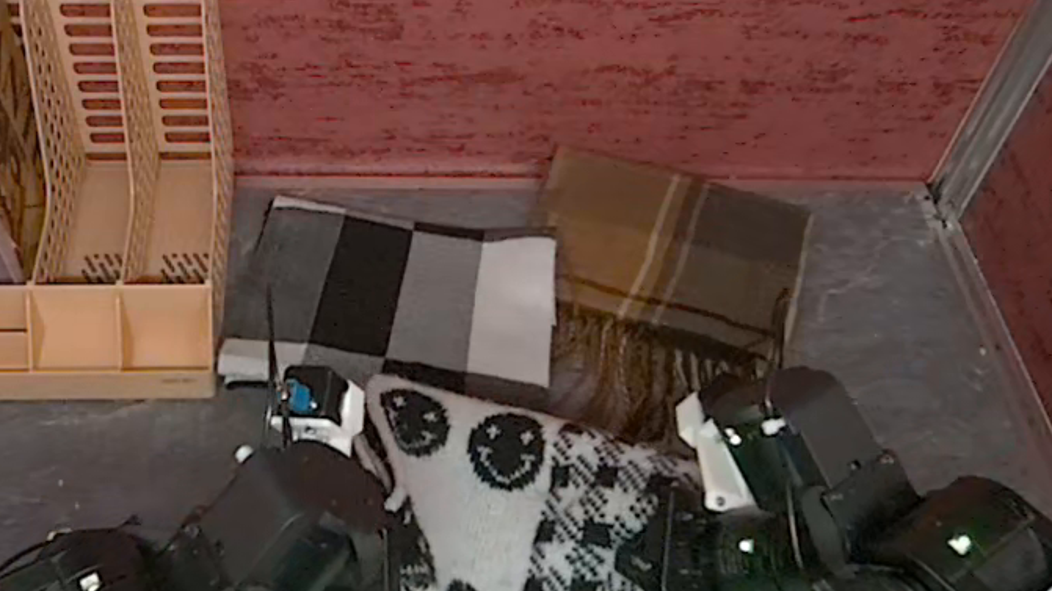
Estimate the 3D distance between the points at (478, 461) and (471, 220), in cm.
41.5
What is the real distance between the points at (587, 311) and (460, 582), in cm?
39.9
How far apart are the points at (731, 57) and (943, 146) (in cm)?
28.3
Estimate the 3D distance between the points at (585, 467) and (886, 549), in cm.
28.7
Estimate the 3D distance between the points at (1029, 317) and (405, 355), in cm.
64.5
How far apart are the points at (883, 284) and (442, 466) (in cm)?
58.7
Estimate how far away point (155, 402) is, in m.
1.054
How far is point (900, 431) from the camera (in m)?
1.042
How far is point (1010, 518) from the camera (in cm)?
51.9
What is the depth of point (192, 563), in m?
0.525
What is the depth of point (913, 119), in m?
1.207
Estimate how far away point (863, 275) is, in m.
1.161
